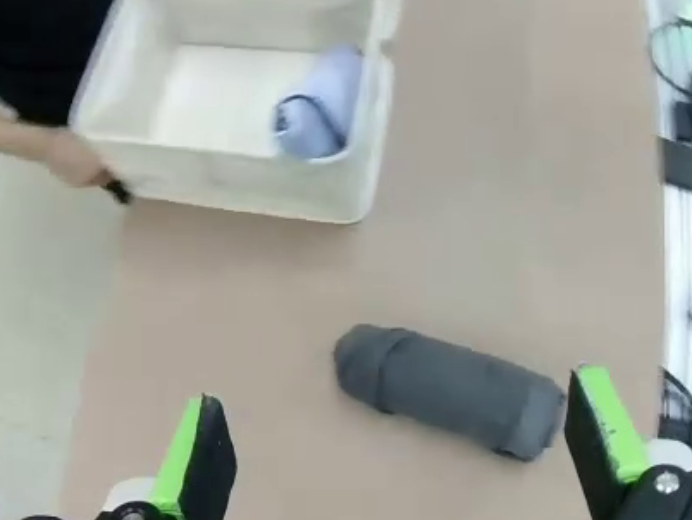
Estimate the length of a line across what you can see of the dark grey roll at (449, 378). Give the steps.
Physical size ≈ 7.7 cm
Endpoints: (432, 427), (461, 346)
Apparent size = sqrt((461 - 432)^2 + (427 - 346)^2) = 86 px
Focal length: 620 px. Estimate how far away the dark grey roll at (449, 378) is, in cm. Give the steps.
Distance from the camera = focal length * physical size / apparent size = 620 * 7.7 / 86 = 55.5 cm
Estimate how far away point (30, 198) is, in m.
1.718
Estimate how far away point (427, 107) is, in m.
0.693
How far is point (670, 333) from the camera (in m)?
0.715
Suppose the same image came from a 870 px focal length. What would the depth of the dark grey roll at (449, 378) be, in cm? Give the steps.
Distance from the camera = focal length * physical size / apparent size = 870 * 7.7 / 86 = 77.9 cm
